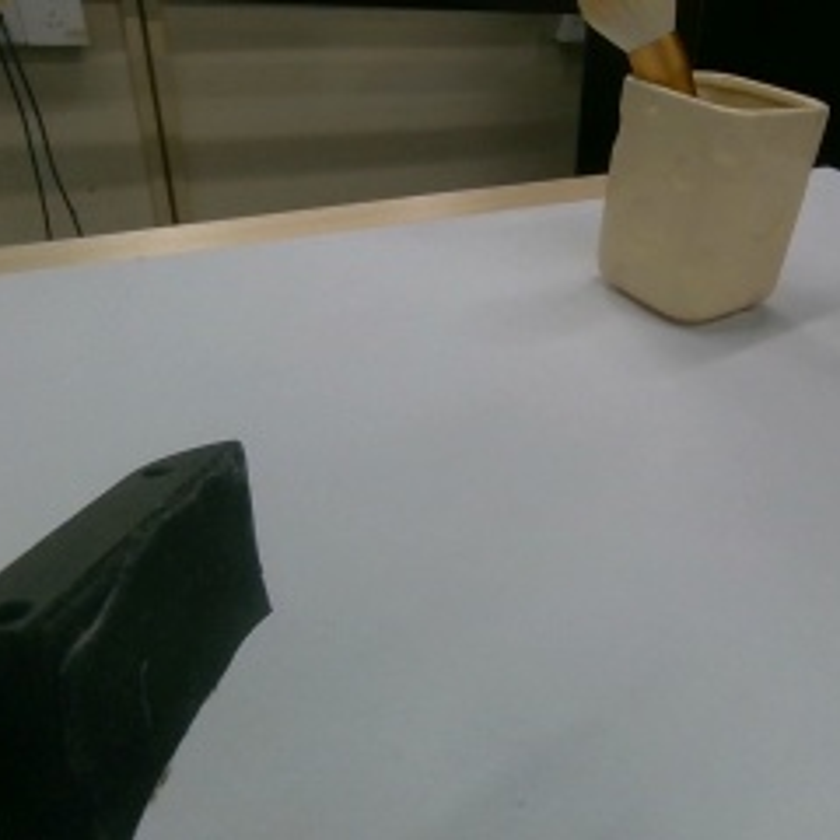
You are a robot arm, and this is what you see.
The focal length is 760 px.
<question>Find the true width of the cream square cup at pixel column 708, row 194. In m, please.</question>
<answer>0.100 m</answer>
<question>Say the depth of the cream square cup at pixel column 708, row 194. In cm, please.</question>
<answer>35.3 cm</answer>
